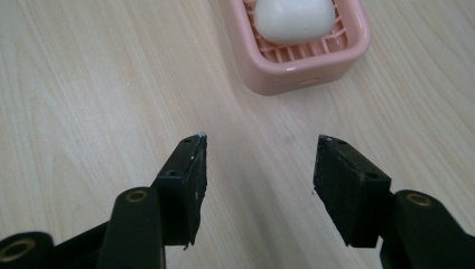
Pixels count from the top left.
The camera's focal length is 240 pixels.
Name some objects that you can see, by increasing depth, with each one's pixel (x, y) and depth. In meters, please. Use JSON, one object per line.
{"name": "white soap bar", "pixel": [279, 21], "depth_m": 0.144}
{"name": "pink soap dish", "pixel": [267, 68], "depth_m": 0.148}

